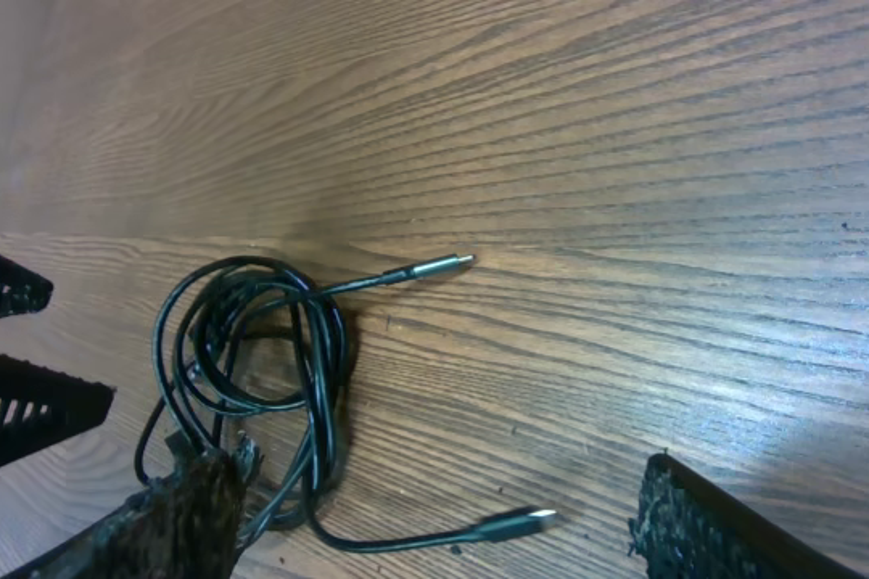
- State the lateral offset of the small plug at 525,521 with respect to the gripper tips. [millimeters] No need to be exact.
- right by 30 mm
- in my own camera frame should I move up or down so I'm pointing straight at the small plug at 525,521
- down
- The small plug at 525,521: still ahead of the fingertips after they advance 170 mm in the direction they face? Write 1 for yes and 0 for no.
- 0
